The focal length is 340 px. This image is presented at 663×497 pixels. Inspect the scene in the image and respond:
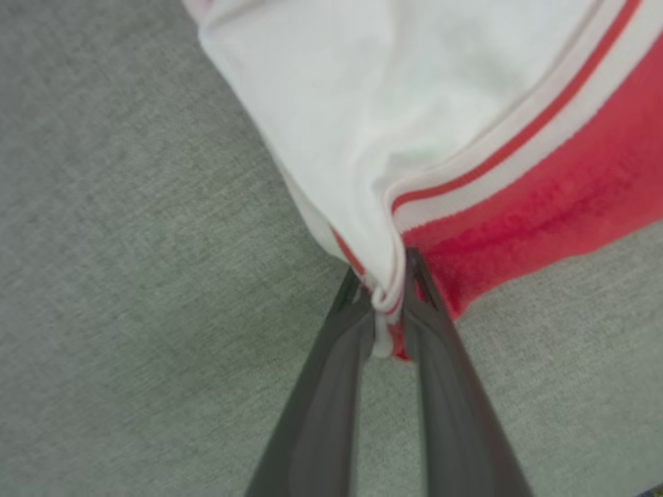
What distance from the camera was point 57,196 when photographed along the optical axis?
92mm

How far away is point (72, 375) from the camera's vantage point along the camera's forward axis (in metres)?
0.11

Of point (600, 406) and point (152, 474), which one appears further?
point (152, 474)

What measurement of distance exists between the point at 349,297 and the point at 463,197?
0.131 ft

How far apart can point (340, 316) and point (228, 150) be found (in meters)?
0.05

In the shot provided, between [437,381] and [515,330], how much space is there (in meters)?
0.05

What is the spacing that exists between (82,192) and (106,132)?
0.057 ft

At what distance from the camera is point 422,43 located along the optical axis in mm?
75

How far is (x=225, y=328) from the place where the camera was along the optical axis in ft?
0.34

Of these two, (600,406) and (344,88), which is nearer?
(344,88)

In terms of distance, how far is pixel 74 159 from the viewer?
0.290ft

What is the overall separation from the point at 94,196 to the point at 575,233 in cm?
12.8

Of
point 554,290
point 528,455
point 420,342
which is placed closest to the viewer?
point 420,342

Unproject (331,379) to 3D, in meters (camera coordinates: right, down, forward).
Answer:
(0.000, 0.025, 0.066)

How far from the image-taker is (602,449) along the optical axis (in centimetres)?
11.1

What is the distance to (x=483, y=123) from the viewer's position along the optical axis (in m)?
0.08

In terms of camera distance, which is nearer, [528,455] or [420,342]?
[420,342]

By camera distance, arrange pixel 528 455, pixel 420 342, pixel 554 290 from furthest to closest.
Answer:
pixel 528 455, pixel 554 290, pixel 420 342

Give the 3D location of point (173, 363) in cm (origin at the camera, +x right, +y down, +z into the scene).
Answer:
(-4.7, 3.4, 10.8)

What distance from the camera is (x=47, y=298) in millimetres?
103

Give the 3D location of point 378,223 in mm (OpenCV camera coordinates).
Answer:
(12, -7, 87)

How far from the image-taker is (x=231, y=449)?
0.12 metres

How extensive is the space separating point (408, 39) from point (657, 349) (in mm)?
122
